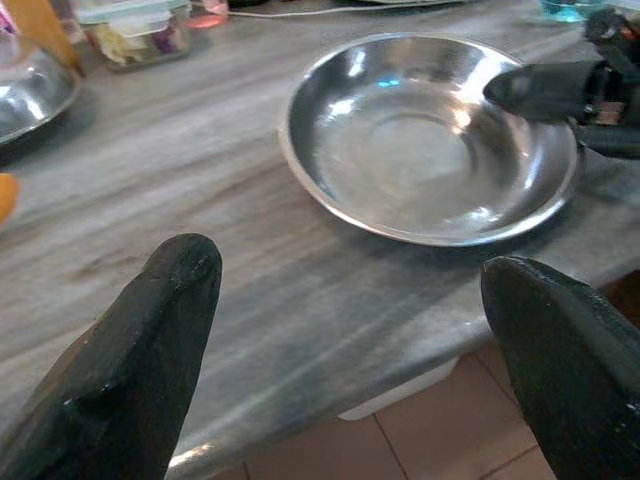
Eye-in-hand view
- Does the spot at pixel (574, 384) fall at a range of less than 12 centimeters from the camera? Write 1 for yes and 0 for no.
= 1
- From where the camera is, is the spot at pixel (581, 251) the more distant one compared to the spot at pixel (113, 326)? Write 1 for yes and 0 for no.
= 1
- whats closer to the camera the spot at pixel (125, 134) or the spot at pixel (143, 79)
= spot at pixel (125, 134)
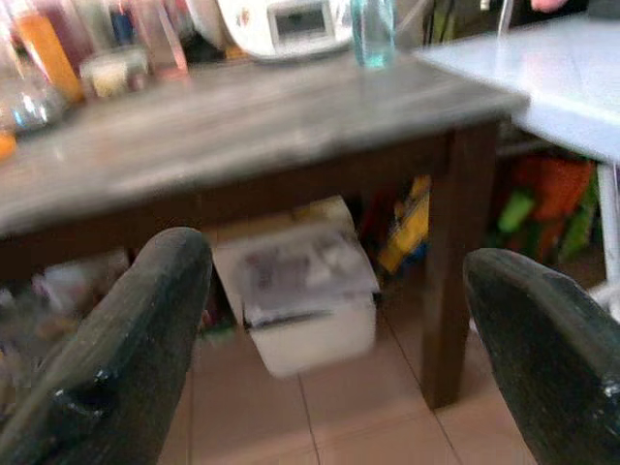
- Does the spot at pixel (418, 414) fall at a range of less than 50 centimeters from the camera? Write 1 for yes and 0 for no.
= 0
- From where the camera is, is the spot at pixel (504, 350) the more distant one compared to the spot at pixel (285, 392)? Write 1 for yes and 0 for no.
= 0
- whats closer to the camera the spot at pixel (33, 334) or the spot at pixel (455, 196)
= spot at pixel (455, 196)
